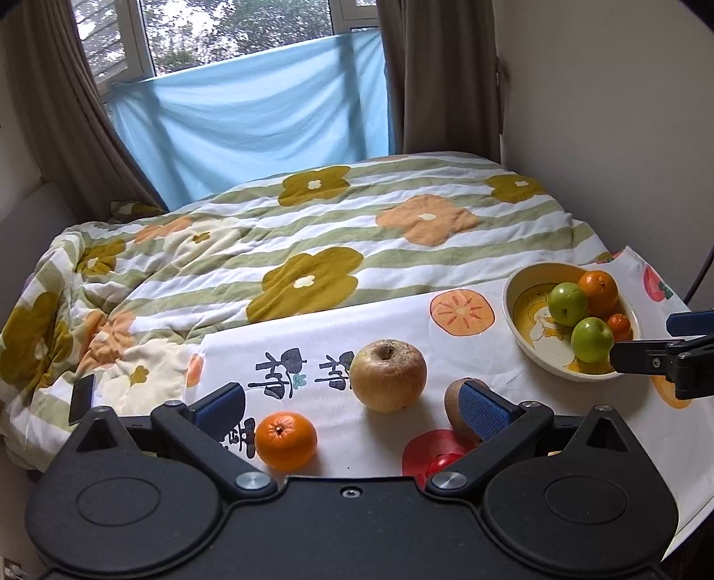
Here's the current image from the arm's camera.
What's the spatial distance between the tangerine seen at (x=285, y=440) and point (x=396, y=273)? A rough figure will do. Roughly 21 in.
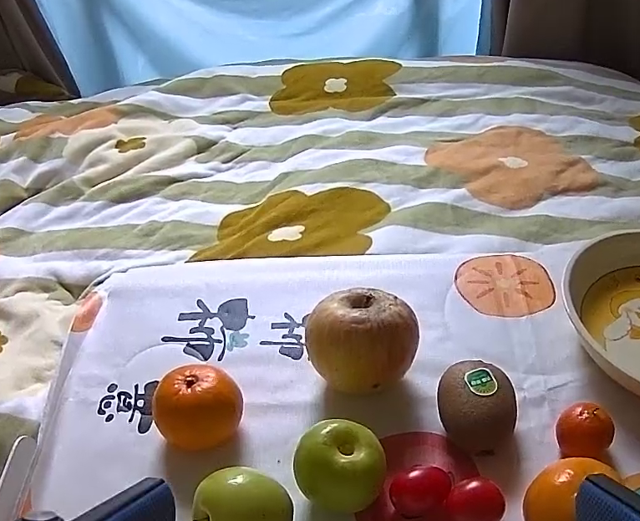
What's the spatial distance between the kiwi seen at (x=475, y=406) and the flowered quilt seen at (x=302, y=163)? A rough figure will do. Roughly 30 in.
